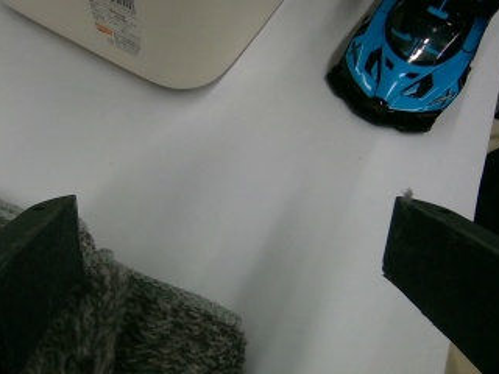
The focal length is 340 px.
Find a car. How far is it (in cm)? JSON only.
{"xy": [396, 77], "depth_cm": 19.0}
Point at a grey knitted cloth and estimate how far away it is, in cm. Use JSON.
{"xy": [134, 326], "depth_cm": 12.1}
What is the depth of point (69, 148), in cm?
18.1
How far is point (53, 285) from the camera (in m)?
0.078
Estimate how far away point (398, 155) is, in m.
0.192
